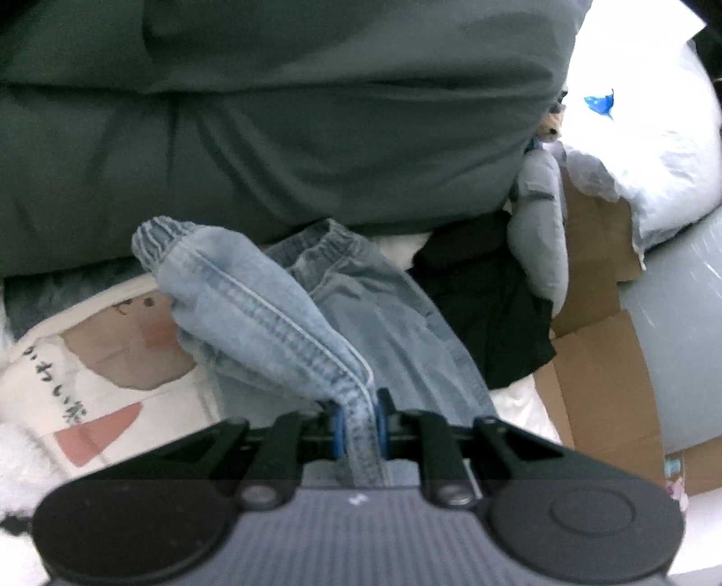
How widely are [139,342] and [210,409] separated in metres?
0.092

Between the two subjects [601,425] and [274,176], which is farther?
[601,425]

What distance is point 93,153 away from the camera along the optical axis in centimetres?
18.1

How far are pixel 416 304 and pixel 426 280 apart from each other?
7.0cm

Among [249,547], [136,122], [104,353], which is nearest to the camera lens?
[249,547]

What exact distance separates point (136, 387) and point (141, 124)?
223 millimetres

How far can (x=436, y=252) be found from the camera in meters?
0.448

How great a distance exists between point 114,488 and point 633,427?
2.637 feet

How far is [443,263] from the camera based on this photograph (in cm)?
44.8

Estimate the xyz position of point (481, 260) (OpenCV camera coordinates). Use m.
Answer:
(0.176, -0.071, 0.466)

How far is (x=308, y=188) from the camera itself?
1.056ft

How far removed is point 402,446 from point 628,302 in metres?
0.707

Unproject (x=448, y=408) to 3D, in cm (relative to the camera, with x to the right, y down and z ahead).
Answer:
(10.5, 11.9, 37.7)

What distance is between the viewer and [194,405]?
10.29 inches

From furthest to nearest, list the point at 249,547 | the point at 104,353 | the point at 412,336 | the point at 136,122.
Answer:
the point at 412,336 > the point at 104,353 > the point at 136,122 > the point at 249,547

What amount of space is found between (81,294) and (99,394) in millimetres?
107

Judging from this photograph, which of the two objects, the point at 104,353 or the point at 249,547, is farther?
the point at 104,353

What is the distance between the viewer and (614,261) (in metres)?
0.545

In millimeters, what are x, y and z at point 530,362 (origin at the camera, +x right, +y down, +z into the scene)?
(247, 78, 440)

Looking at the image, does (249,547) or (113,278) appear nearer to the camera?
(249,547)

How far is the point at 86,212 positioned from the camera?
0.677 feet

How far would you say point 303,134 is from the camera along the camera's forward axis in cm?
26.9

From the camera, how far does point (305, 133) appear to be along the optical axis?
0.880 ft
